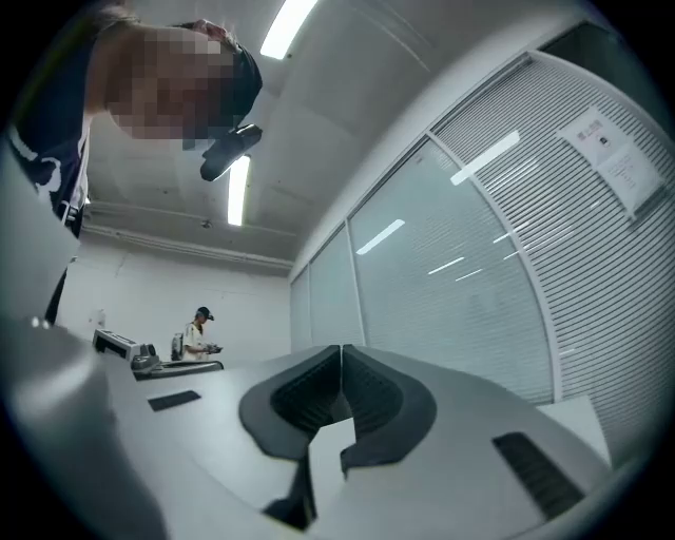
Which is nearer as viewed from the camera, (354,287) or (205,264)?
(354,287)

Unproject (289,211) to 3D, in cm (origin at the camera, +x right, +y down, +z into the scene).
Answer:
(-106.0, -117.3, 310.1)

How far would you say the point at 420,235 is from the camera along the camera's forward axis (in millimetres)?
906

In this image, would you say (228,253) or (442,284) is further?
(228,253)

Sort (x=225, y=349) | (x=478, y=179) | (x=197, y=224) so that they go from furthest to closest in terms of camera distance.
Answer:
(x=197, y=224)
(x=225, y=349)
(x=478, y=179)

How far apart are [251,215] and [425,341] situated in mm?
3676

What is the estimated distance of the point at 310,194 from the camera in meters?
2.76

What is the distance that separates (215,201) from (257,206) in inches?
36.06

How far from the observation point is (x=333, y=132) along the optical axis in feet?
5.97

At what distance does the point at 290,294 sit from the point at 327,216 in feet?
6.34

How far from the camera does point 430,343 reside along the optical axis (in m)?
0.74

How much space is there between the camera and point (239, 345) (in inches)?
97.24

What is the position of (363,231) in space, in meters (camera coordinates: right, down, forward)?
(0.204, -0.333, 1.414)

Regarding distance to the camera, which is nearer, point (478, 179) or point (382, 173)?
point (478, 179)

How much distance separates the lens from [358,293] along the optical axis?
1327 millimetres

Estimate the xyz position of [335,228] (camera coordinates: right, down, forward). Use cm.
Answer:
(-5.8, -46.5, 182.2)

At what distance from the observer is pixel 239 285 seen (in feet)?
9.66

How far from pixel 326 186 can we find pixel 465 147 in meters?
2.09

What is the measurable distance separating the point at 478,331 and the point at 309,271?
2.19 metres

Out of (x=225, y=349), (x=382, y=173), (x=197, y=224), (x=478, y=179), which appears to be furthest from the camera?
(x=197, y=224)

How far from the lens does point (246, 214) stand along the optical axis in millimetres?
3040

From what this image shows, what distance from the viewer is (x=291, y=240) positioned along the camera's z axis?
3650mm

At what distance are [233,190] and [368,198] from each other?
5.339 ft
